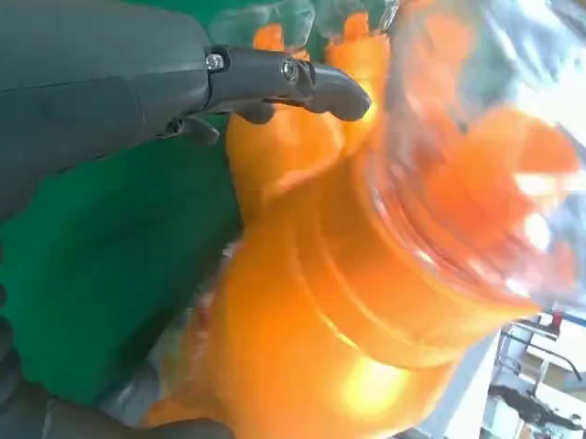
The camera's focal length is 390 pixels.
<question>please estimate depth for the surface at column 113, row 361</question>
<answer>9.7 inches</answer>
<question>From where this photo was taken, how far away is the surface at column 80, row 360?</question>
<answer>9.0 inches</answer>
<question>Judge whether the surface at column 182, row 295 lies more than 18 inches away from the camera. Yes or no?</question>
<answer>no</answer>
